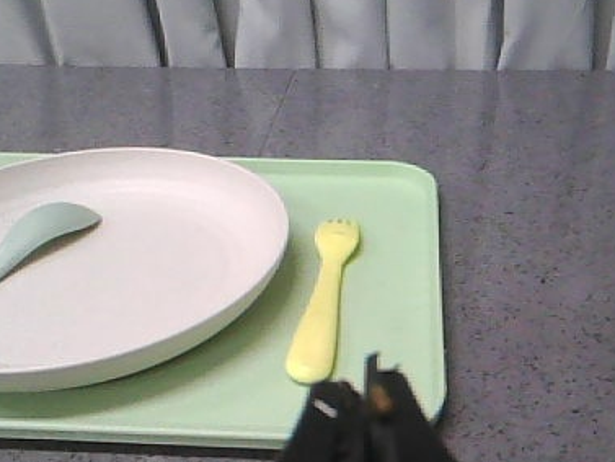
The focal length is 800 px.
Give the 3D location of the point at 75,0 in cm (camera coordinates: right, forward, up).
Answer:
(-21.8, 77.0, 21.7)

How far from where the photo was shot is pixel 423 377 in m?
0.372

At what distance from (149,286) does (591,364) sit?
23.4cm

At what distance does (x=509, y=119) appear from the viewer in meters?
0.645

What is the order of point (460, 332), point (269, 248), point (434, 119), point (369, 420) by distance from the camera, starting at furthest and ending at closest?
point (434, 119) → point (269, 248) → point (460, 332) → point (369, 420)

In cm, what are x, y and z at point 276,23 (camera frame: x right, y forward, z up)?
(-2.9, 76.2, 19.7)

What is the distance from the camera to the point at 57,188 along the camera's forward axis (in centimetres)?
52.6

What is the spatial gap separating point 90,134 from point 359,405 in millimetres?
584

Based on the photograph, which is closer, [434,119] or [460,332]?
[460,332]

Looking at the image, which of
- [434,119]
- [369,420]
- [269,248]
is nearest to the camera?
[369,420]

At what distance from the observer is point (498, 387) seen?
366 millimetres

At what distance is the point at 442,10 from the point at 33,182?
1.358ft

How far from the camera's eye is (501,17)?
29.47 inches

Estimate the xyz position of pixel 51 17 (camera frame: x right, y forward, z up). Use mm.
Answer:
(-244, 783, 205)

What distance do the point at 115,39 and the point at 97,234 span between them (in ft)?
1.159

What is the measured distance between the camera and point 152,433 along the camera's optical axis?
0.334 metres

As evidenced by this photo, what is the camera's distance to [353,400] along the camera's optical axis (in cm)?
10.3

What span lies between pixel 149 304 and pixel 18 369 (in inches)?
3.94

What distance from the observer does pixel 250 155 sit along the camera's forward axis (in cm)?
60.5

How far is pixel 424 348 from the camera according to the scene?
0.390m

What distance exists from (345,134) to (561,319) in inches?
10.73

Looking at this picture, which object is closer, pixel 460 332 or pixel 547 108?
pixel 460 332

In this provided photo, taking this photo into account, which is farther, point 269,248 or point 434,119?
point 434,119
